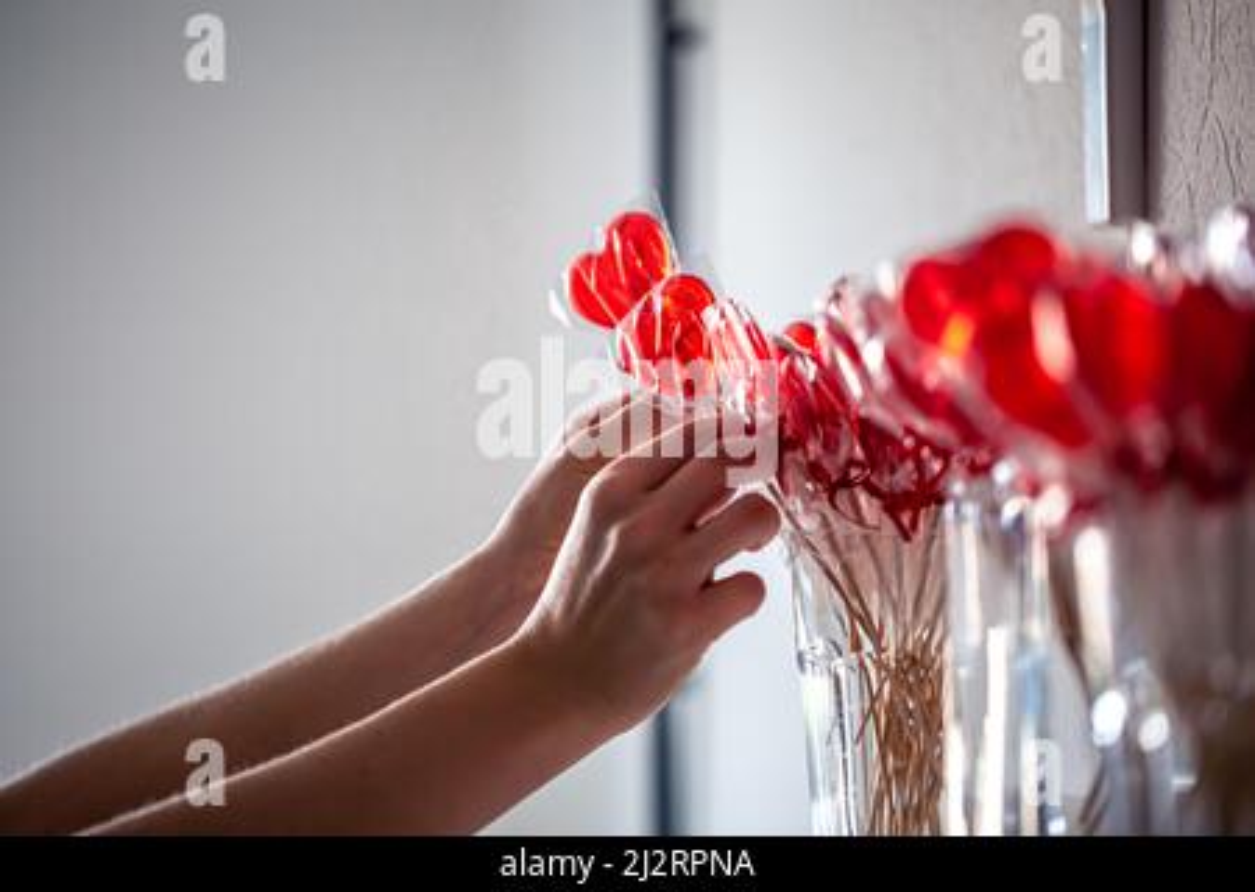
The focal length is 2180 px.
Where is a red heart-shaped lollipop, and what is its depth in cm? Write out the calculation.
Pixel: (620, 268)
Edge pixels: (578, 313), (659, 224)
Apparent size = √((659 - 578)² + (313 - 224)²) = 120 px
Actual size ≈ 6.2 cm
Distance from the camera = focal length × actual size / apparent size = 2180 × 6.2 / 120 = 112.6 cm
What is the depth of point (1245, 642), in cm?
73.2
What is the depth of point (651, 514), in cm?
94.7
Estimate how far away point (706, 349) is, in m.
1.045
